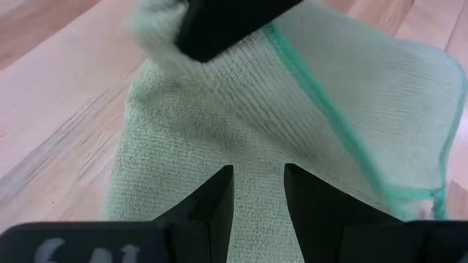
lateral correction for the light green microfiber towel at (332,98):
right
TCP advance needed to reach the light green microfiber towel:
6.7 centimeters
